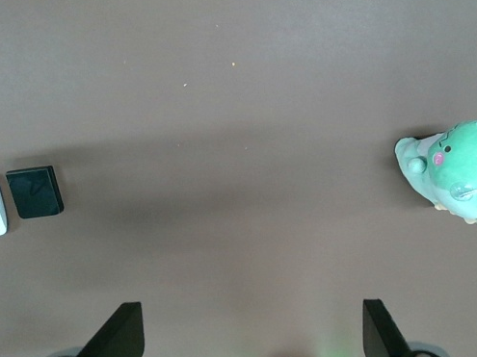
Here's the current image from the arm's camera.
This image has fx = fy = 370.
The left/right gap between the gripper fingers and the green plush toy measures 23.5 cm to the right.
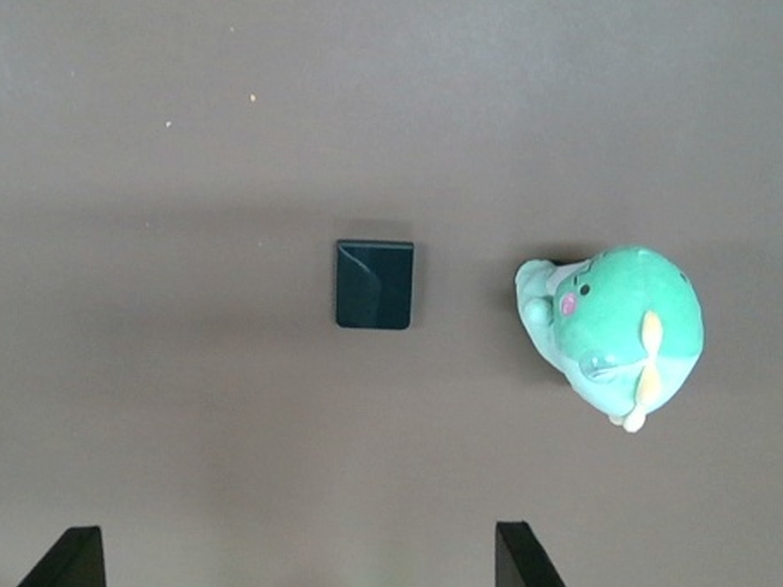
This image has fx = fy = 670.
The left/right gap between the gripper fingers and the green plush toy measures 19.9 cm to the right.
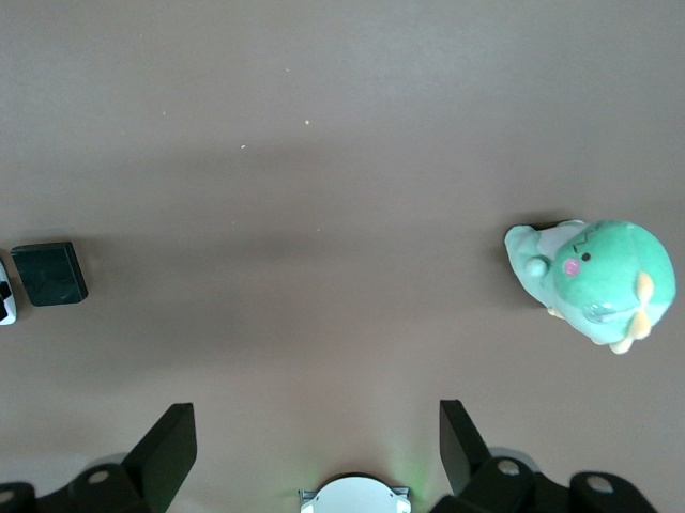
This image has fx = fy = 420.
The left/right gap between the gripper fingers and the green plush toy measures 25.3 cm to the right.
